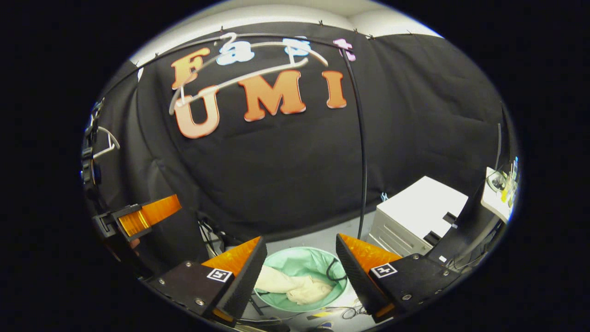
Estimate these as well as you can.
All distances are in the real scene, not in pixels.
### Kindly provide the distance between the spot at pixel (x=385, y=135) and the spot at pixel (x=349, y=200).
27.7 in.

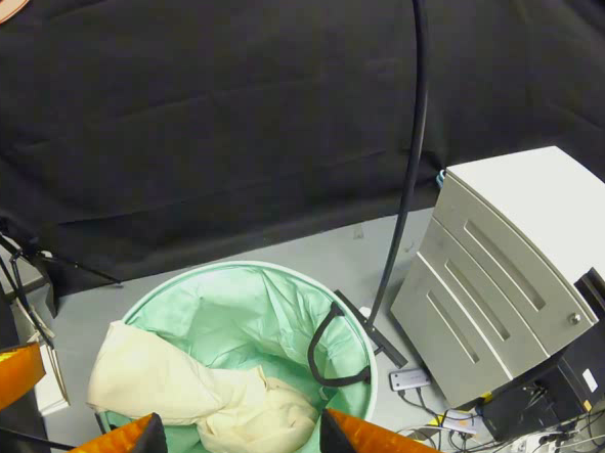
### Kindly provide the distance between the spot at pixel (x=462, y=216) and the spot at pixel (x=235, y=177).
24.1 in.

